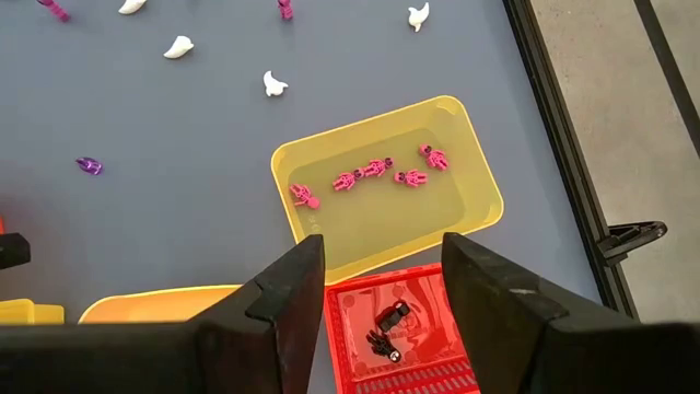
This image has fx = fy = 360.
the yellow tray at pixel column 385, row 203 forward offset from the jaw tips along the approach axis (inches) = 9.8
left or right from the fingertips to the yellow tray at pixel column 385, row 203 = right
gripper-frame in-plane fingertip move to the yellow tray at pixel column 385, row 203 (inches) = right: 1.1; down: 3.2
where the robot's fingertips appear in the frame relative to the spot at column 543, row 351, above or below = above
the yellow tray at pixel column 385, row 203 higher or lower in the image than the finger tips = higher
